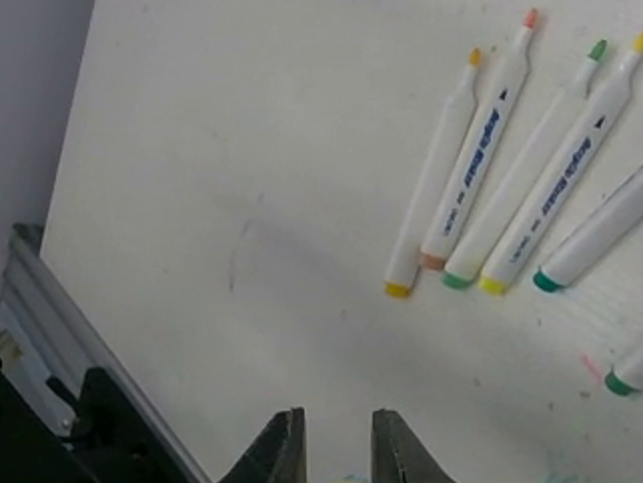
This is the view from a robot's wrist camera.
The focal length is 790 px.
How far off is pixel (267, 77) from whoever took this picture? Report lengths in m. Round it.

About 0.45 m.

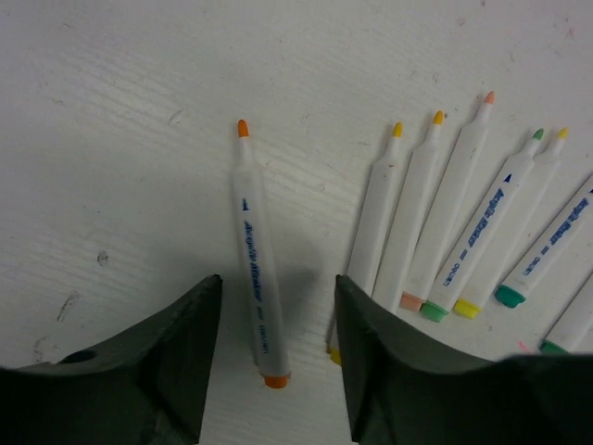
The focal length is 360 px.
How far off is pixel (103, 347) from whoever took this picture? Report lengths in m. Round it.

About 0.08 m.

